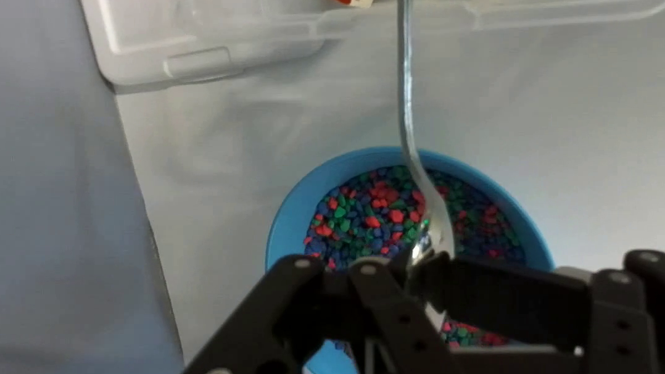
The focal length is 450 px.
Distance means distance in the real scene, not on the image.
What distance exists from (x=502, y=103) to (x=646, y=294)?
0.593 feet

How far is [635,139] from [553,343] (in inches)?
8.59

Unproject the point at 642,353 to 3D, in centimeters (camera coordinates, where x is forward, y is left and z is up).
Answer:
(7.9, -5.6, -3.0)

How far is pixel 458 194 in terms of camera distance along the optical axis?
0.863 ft

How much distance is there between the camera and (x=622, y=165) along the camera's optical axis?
0.26m

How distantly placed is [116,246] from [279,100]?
0.580 feet

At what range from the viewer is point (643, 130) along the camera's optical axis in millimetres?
250

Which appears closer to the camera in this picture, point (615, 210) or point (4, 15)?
point (615, 210)

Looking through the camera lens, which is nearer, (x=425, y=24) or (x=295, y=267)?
(x=295, y=267)

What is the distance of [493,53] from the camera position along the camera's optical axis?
269 mm

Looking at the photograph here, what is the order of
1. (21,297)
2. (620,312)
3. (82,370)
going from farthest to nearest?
(82,370), (21,297), (620,312)

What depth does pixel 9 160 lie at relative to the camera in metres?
0.29

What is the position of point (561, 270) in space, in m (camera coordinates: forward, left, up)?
(0.125, -0.065, -0.024)

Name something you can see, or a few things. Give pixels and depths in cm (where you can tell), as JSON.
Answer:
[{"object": "silver spoon", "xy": [409, 126]}, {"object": "bright-blue bowl", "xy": [290, 228], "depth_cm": 29.0}]

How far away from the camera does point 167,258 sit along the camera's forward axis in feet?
1.34

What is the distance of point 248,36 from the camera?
0.32 metres

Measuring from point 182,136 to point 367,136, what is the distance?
158 millimetres

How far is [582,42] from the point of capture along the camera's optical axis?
0.25 meters
